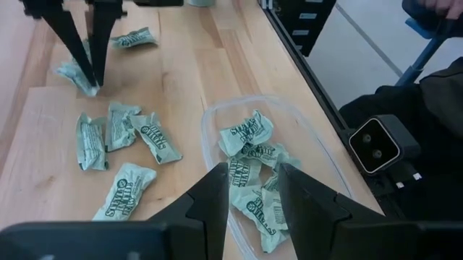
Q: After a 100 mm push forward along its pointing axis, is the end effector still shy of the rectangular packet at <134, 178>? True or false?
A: False
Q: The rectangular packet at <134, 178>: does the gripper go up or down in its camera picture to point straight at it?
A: Down
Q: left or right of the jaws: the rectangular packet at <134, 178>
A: Left
